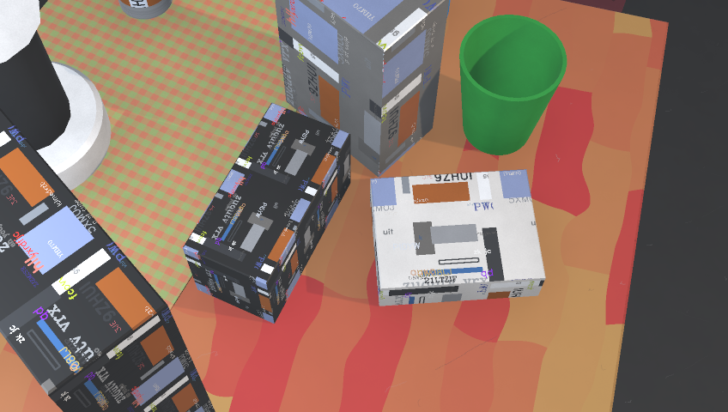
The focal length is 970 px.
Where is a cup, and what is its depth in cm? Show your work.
Pixel: (507, 71)
Endpoints: (512, 15), (512, 152)
Size in pixels = 152 - 15 = 137 px
Physical size ≈ 10.6 cm
Distance = focal length × physical size / size in pixels = 970 × 10.6 / 137 = 75.1 cm
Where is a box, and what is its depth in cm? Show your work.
Pixel: (455, 238)
Endpoints: (373, 242), (537, 231)
Size in pixels = √((537 - 373)² + (242 - 231)²) = 164 px
Physical size ≈ 11.6 cm
Distance = focal length × physical size / size in pixels = 970 × 11.6 / 164 = 68.6 cm
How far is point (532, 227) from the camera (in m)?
0.683
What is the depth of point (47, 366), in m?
0.355
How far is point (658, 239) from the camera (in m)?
1.487
